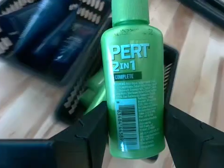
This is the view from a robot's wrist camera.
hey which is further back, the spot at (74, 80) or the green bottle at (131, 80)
the spot at (74, 80)

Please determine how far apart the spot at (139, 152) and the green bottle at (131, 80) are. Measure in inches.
1.7 inches

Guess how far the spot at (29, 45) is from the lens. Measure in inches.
7.5 inches

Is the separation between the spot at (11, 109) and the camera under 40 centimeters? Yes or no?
yes

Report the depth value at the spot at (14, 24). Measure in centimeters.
19.5 centimeters

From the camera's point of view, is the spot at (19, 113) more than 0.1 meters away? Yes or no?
yes

